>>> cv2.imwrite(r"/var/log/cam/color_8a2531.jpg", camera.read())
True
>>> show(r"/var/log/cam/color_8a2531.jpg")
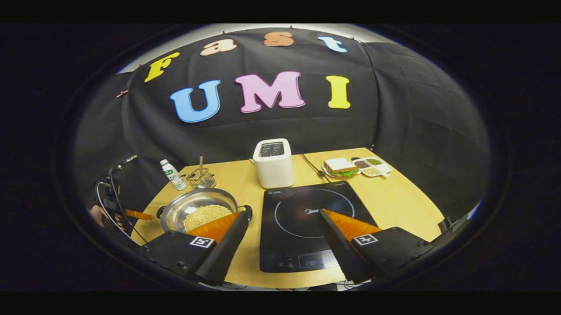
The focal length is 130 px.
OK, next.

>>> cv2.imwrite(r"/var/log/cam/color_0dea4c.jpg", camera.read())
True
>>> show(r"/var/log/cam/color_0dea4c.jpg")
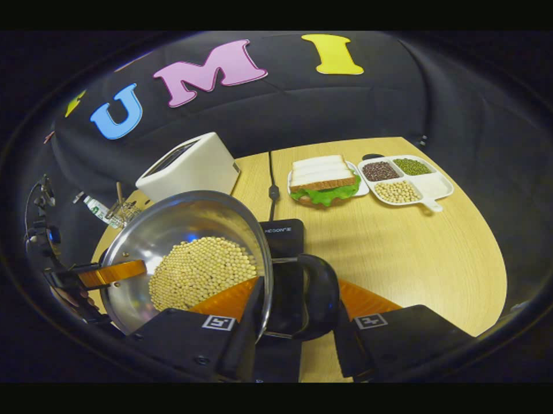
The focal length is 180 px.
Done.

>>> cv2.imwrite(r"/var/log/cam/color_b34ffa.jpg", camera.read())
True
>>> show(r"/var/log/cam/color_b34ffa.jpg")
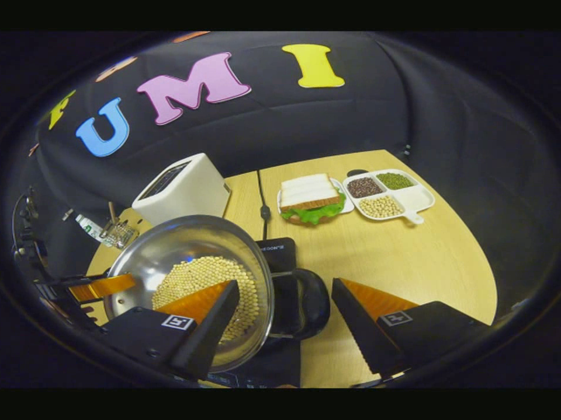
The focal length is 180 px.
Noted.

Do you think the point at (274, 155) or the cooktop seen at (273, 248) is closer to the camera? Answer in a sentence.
That would be the cooktop seen at (273, 248).

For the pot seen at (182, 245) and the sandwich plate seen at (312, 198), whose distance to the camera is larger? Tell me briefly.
the sandwich plate

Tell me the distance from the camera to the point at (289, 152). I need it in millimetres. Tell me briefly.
Around 652 millimetres.

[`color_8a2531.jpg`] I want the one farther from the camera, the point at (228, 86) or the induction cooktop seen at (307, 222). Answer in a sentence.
My answer is the point at (228, 86).

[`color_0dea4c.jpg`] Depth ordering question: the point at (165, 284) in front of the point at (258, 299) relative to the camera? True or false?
False.

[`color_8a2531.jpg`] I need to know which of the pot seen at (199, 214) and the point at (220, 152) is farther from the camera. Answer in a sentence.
The point at (220, 152) is farther.

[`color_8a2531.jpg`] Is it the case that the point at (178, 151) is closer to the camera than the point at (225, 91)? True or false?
False.

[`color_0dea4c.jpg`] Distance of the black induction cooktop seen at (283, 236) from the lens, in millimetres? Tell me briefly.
Approximately 205 millimetres.

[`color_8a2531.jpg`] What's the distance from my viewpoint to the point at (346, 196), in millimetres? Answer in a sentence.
The depth is 352 millimetres.

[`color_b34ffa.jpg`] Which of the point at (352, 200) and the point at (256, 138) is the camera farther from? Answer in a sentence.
The point at (256, 138) is farther.

